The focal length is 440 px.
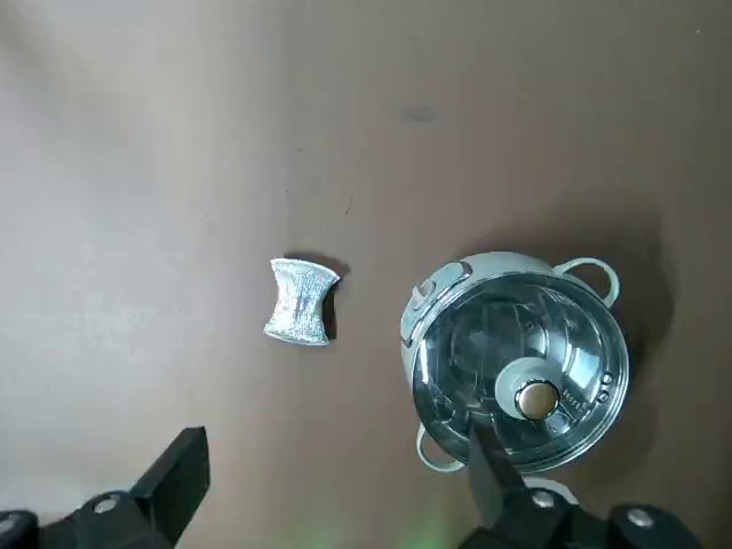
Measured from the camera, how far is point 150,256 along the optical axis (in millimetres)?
610

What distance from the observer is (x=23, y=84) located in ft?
1.876

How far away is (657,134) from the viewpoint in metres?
0.557

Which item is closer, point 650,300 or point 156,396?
point 650,300

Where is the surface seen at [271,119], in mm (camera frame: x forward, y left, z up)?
(569, 124, 202)

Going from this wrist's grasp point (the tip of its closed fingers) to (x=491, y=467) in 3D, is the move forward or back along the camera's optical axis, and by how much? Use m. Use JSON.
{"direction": "back", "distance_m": 0.043}

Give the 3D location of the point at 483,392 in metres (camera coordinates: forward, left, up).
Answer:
(0.550, -0.144, -0.145)

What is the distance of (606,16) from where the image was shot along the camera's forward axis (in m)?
0.533

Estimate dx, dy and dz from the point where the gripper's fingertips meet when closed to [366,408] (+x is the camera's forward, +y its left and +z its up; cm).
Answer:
(49.0, -0.7, -13.8)

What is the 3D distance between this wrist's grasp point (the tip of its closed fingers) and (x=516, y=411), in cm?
33.6

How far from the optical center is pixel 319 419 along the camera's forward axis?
2.134 feet

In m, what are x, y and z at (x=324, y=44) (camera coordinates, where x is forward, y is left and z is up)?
(0.550, 0.054, 0.290)

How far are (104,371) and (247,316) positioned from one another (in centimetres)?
23.4

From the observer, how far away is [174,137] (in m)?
0.578

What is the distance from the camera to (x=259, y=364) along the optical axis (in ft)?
2.087

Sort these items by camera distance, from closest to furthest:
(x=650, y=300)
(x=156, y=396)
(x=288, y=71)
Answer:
(x=288, y=71) < (x=650, y=300) < (x=156, y=396)

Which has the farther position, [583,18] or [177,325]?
[177,325]

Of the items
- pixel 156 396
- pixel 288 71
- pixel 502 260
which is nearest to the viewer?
pixel 502 260

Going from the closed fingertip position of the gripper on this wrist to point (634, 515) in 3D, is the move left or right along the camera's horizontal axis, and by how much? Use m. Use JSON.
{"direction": "right", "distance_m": 0.063}

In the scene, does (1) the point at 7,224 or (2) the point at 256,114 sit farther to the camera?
(1) the point at 7,224

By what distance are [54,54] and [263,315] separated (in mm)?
428

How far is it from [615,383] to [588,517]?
442 millimetres

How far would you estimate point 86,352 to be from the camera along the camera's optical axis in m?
0.641

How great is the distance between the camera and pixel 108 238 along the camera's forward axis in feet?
1.992

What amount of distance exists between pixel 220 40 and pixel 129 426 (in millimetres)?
561

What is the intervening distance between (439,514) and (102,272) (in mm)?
611

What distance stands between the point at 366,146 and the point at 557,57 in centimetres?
25.9
